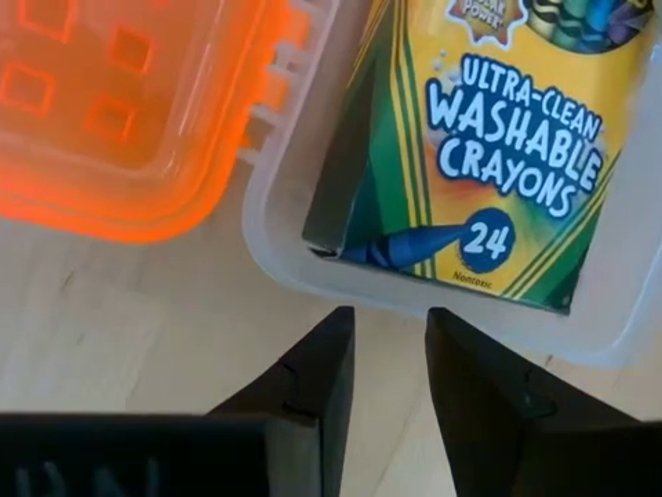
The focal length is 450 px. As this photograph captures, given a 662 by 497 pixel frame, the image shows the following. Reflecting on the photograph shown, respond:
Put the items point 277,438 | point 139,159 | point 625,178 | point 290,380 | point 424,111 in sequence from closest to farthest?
1. point 277,438
2. point 290,380
3. point 424,111
4. point 139,159
5. point 625,178

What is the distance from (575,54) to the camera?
100mm

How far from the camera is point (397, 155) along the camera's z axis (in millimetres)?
93

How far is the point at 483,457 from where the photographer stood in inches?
2.70

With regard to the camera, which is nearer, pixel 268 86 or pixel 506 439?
pixel 506 439

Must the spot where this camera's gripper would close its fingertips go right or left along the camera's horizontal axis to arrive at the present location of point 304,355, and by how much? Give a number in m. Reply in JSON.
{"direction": "left", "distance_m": 0.020}

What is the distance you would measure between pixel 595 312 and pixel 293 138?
142 mm

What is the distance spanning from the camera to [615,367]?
19.0 centimetres

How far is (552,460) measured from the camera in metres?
0.049

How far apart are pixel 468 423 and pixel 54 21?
11.9 cm

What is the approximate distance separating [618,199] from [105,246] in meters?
0.179

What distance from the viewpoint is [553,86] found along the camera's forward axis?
9.9 centimetres

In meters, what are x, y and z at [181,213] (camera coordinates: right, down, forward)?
(-0.040, -0.009, 0.122)

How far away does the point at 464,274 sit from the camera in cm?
10.2

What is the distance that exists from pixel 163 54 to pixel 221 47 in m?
0.014

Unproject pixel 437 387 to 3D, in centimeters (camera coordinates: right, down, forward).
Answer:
(2.2, 2.9, 9.1)

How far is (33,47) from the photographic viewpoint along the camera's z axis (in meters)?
0.101

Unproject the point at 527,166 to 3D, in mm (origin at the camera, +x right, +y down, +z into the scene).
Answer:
(45, -19, 101)

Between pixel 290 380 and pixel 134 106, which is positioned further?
pixel 134 106

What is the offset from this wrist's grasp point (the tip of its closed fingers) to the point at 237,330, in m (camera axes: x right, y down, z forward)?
(-0.042, 0.004, 0.025)

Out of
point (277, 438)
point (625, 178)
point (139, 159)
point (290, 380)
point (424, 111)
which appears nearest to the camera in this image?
point (277, 438)

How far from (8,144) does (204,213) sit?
1.83 inches

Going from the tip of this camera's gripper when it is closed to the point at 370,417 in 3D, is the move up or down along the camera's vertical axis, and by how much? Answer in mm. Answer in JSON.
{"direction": "down", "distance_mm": 39}

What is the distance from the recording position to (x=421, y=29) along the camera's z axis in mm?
89

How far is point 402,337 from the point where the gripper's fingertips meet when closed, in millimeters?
45

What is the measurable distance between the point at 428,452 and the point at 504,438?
0.117 m
